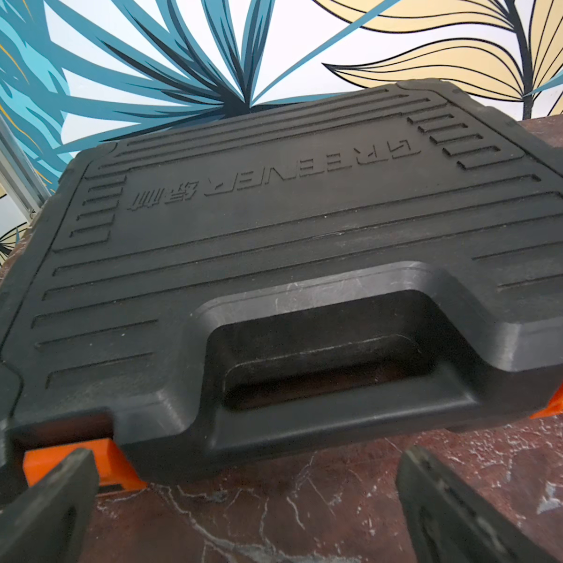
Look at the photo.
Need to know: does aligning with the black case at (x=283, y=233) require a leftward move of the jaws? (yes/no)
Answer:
no
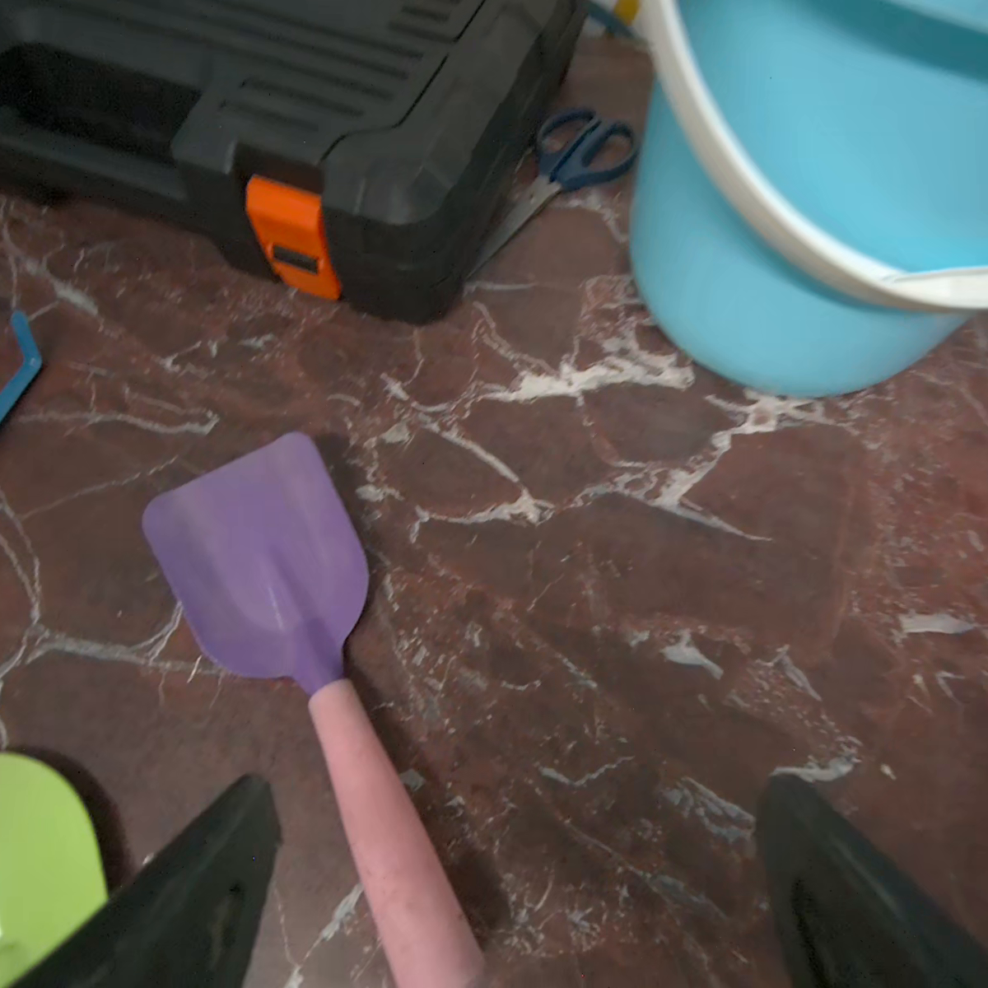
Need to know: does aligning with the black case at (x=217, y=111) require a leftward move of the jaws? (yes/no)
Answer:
yes
